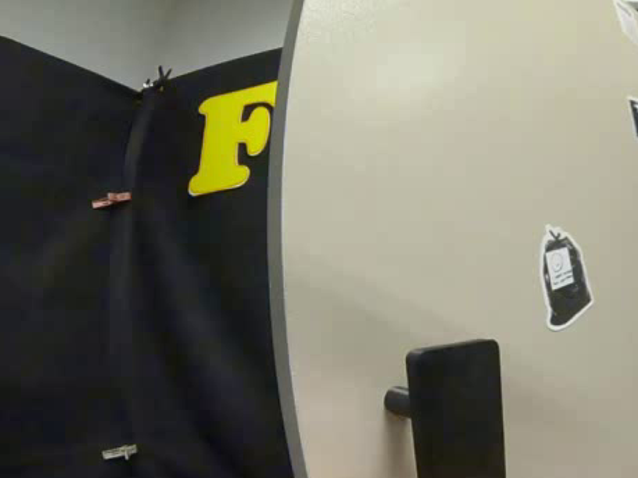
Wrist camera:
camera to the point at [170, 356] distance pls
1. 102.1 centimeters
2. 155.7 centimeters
1
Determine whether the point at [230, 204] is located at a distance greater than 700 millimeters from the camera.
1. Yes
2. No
1
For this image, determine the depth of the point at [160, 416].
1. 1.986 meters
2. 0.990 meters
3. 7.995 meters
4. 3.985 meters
2
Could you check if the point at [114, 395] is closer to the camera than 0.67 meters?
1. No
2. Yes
1
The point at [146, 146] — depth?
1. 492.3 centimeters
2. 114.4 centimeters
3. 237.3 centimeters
2
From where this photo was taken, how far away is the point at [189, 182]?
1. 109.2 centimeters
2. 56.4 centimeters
1
